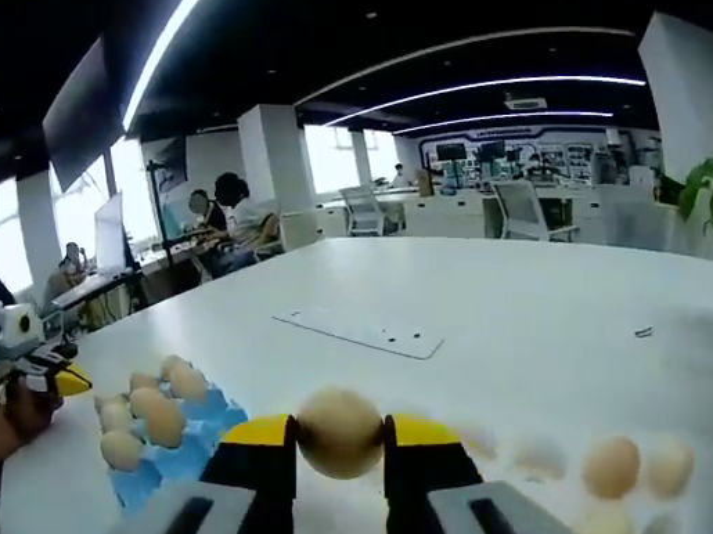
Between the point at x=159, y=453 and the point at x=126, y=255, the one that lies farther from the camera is the point at x=126, y=255.
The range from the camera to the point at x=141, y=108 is 266.8 centimetres.
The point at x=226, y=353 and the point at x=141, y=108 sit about 416.7 centimetres from each other.
